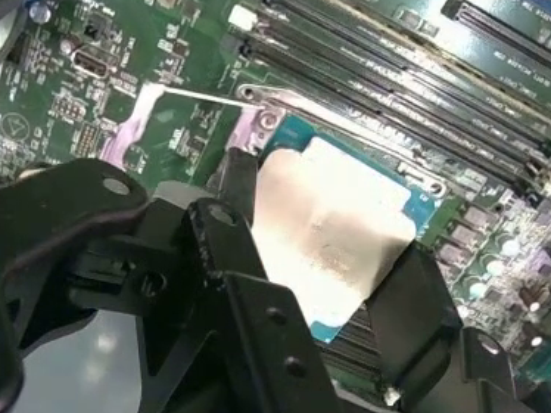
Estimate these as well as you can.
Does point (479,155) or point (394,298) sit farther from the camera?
Point (479,155) is the farther one.
